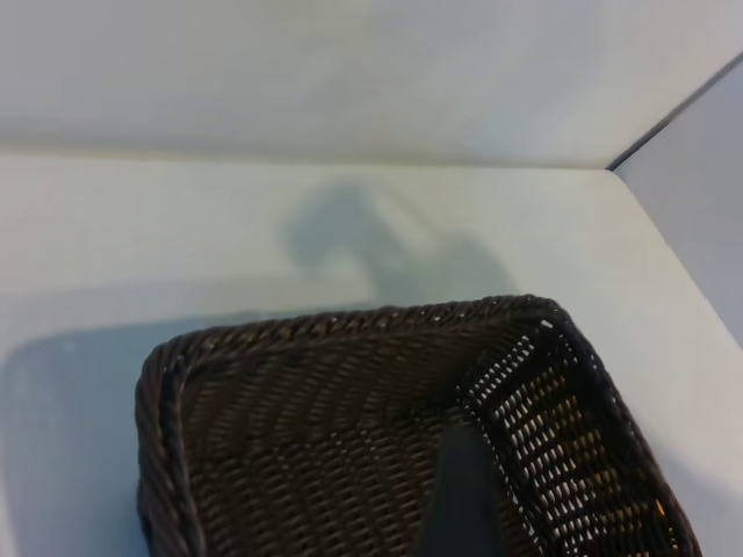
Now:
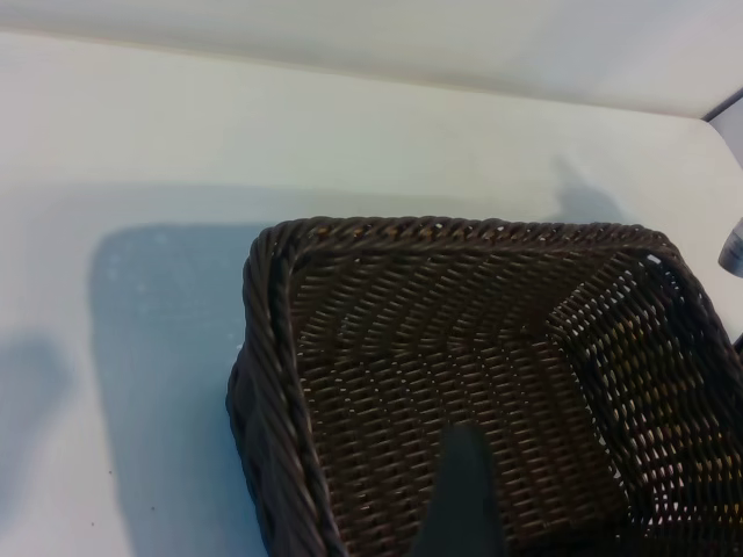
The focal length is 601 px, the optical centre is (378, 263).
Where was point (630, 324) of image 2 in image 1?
[532, 385]
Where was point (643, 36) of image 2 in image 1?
[536, 106]
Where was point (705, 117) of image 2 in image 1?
[609, 166]
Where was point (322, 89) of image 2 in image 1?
[232, 178]
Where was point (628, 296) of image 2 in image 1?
[528, 359]
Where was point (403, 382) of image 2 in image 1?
[318, 464]
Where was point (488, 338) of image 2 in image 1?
[400, 410]
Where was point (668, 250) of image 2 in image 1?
[559, 315]
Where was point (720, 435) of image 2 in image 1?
[619, 488]
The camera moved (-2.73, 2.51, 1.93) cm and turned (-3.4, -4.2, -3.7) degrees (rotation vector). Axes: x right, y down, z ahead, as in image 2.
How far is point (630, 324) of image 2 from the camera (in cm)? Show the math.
In image 1: (532, 385)
Lens distortion: small
Without the rotation = (532, 385) rotated by (3.4, 4.2, 3.7) degrees = (571, 362)
Disparity in x = 571 − 630 = -59 px
Pixels from centre = 571 − 378 = 193 px
Depth = (focal length × move right − pixels from centre × move ahead) ÷ disparity = (601 × (-2.73) − 193 × 1.93) ÷ (-59) = (-1640.73 − 372.49) ÷ (-59) = -2013.22 ÷ (-59) = 34.1 cm
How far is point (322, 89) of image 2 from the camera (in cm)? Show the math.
In image 1: (232, 178)
Lens distortion: small
Without the rotation = (232, 178) rotated by (3.4, 4.2, 3.7) degrees = (283, 135)
Disparity in y = 135 − 89 = 46 px
Pixels from centre = 135 − 263 = -128 px
Depth = (focal length × move down − pixels from centre × move ahead) ÷ disparity = (601 × 2.51 − (-128) × 1.93) ÷ 46 = (1508.51 − (-247.04)) ÷ 46 = 1755.55 ÷ 46 = 38.2 cm
